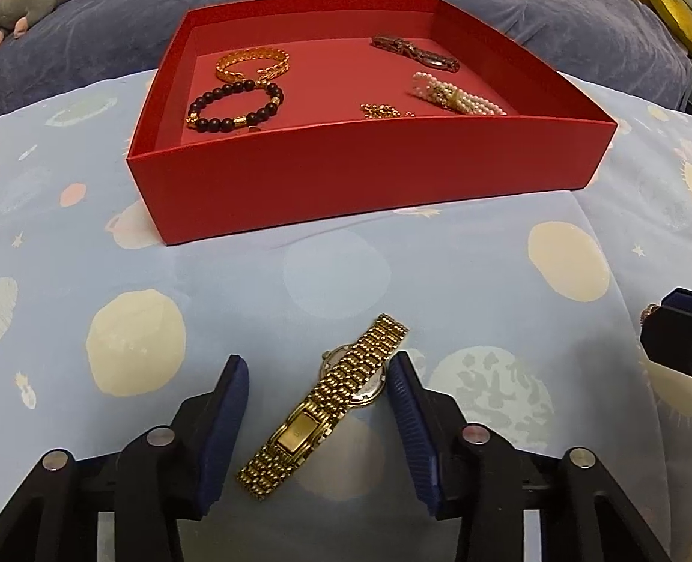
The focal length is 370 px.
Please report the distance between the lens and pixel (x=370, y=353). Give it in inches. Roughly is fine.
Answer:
5 inches
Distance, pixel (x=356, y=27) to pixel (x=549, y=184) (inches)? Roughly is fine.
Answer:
9 inches
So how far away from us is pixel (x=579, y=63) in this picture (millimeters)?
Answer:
654 millimeters
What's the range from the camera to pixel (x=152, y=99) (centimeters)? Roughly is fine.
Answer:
14 centimeters
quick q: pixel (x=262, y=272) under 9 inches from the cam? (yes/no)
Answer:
Yes
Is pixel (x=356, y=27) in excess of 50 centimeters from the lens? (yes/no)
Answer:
No
